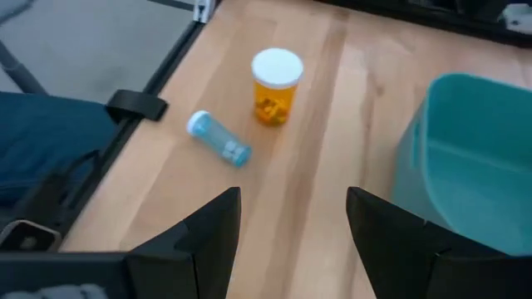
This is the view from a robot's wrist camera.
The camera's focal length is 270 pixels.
[INFO] the bottle at column 205, row 129 width estimate: 2 cm
[INFO] real length of the bottle at column 205, row 129: 7 cm
[INFO] the white cap at column 276, row 63 width across: 4 cm
